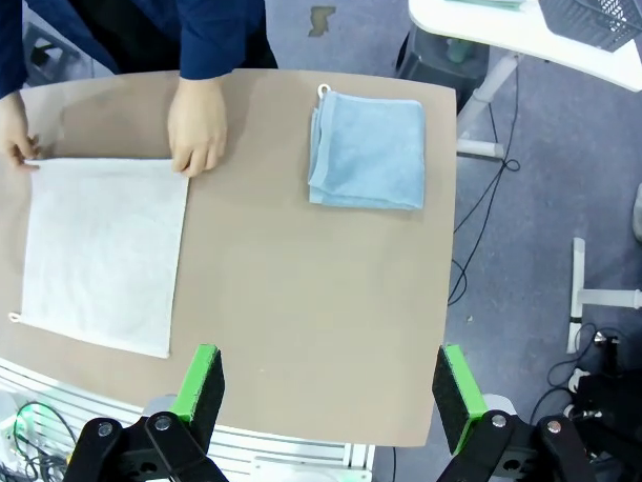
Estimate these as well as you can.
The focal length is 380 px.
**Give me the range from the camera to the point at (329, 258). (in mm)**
roughly 575 millimetres

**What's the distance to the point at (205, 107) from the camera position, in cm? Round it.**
roughly 51 centimetres

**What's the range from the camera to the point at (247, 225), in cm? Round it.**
roughly 58 centimetres

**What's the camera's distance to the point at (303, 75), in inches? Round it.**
roughly 24 inches

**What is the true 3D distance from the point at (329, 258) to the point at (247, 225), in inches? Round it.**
roughly 5 inches

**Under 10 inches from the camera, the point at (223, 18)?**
no

